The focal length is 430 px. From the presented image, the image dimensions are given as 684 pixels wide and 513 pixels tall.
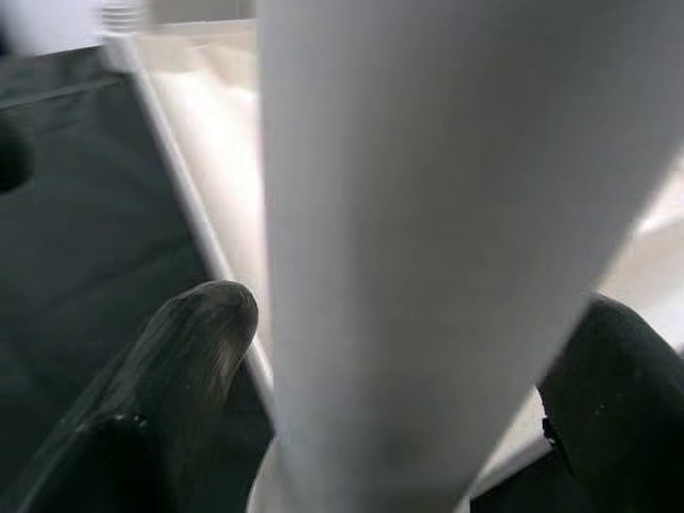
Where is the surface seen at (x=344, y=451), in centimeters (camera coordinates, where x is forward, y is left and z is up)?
(7.1, 0.0, -3.3)

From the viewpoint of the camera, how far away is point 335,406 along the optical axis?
0.226 ft

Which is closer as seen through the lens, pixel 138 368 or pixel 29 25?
pixel 138 368

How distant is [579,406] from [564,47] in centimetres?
5.8

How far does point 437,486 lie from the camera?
7.4cm

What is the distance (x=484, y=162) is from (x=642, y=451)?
49 millimetres

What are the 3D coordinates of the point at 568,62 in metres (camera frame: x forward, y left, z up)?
(0.065, -0.034, 0.028)

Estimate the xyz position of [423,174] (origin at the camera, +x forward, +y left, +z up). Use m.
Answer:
(0.069, -0.013, 0.012)

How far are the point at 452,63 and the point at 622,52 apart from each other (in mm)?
28

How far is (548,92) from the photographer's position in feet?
0.216

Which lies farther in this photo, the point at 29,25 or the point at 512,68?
the point at 29,25

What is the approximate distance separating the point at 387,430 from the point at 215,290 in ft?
0.137

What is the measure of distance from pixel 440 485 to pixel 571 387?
28 millimetres

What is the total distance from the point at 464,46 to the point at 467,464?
71 mm

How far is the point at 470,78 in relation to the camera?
0.065m

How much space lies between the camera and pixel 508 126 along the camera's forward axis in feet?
0.217

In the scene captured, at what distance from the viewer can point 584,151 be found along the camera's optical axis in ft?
0.232

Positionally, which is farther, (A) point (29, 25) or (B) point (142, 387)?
(A) point (29, 25)

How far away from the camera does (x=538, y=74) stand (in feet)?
0.213

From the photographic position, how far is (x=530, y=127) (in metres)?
0.066

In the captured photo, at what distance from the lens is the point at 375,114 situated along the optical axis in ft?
0.238
